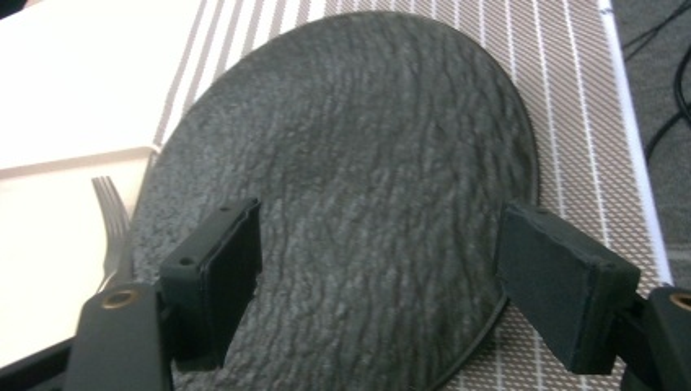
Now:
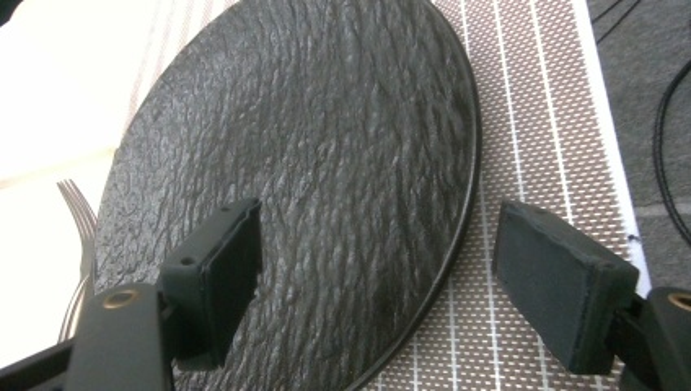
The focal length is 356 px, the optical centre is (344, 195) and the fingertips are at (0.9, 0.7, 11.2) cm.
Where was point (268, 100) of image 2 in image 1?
[319, 122]
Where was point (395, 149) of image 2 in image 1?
[451, 184]
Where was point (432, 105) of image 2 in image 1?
[491, 149]
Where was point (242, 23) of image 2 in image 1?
[297, 48]
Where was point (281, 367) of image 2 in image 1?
[334, 379]
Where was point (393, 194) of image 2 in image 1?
[449, 226]
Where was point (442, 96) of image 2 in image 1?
[501, 143]
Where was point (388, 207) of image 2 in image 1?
[444, 238]
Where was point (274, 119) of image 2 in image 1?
[325, 142]
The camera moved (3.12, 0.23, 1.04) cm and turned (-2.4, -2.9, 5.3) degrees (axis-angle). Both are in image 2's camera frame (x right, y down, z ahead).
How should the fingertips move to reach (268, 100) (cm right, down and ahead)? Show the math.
In image 1: (319, 122)
Lens distortion: small
Without the rotation = (319, 122) rotated by (2.4, 2.9, -5.3) degrees = (330, 108)
Parallax in x = 330 − 268 = 62 px
Pixels from centre = 330 − 344 = -14 px
Depth = (focal length × move right − pixels from centre × move ahead) / parallax = (356 × 3.12 − (-14) × 1.04) / 62 = (1110.72 − (-14.56)) / 62 = 1125.28 / 62 = 18.1 cm
Right of the camera = (x − centre x) × depth / focal length = (268 − 344) × 18.1 / 356 = -3.9 cm
Down from the camera = (y − centre y) × depth / focal length = (100 − 195) × 18.1 / 356 = -4.8 cm
Offset = (right, down, depth) − fingertips = (-3.9, -4.8, 18.1) − (0.9, 0.7, 11.2) = (-4.8, -5.5, 6.9) cm
Between the fingers? no
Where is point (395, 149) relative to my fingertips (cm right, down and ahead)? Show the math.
In image 1: (451, 184)
Lens distortion: small
Without the rotation = (451, 184) rotated by (2.4, 2.9, -5.3) degrees = (469, 158)
Parallax in x = 469 − 395 = 74 px
Pixels from centre = 469 − 344 = 125 px
Depth = (focal length × move right − pixels from centre × move ahead) / parallax = (356 × 3.12 − 125 × 1.04) / 74 = (1110.72 − 130) / 74 = 980.72 / 74 = 13.3 cm
Right of the camera = (x − centre x) × depth / focal length = (395 − 344) × 13.3 / 356 = 1.9 cm
Down from the camera = (y − centre y) × depth / focal length = (149 − 195) × 13.3 / 356 = -1.7 cm
Offset = (right, down, depth) − fingertips = (1.9, -1.7, 13.3) − (0.9, 0.7, 11.2) = (1.0, -2.4, 2.1) cm
Between the fingers? no
